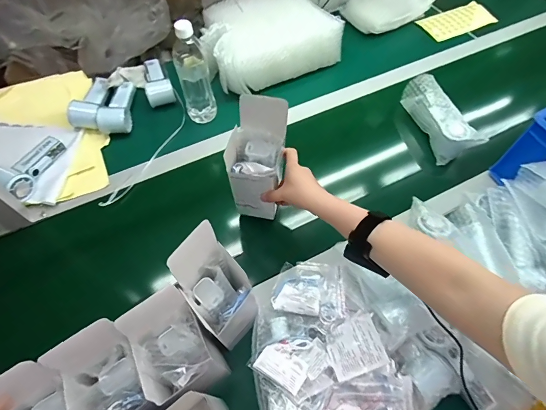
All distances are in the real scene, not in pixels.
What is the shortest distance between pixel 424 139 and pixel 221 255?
59.3 cm

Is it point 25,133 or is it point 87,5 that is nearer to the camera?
point 25,133

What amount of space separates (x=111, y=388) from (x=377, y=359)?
331 mm

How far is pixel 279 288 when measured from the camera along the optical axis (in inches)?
22.73

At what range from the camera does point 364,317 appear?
1.625 ft

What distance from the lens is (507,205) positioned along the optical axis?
569mm

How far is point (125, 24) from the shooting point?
1325 mm

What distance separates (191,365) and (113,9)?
157.0 centimetres

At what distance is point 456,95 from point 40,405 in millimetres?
1789

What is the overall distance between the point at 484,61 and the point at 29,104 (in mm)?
1537

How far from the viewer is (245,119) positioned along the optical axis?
1.686 feet

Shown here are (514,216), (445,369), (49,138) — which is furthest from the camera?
(49,138)

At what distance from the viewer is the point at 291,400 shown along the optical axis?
1.488 ft

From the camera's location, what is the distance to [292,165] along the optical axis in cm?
54.9

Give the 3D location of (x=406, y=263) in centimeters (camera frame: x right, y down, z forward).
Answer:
(15.3, 6.7, 39.9)

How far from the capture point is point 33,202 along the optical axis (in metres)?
0.671

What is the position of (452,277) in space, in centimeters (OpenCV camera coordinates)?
(18.6, 7.5, 35.8)

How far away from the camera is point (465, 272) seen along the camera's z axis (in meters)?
0.356

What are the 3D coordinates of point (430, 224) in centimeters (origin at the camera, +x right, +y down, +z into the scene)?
(26.6, 3.2, 58.7)

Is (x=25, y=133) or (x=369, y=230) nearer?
(x=369, y=230)

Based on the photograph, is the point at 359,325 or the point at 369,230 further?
the point at 359,325

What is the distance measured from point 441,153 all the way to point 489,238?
0.777ft

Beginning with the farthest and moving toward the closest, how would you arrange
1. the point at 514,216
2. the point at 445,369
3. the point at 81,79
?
the point at 81,79
the point at 514,216
the point at 445,369
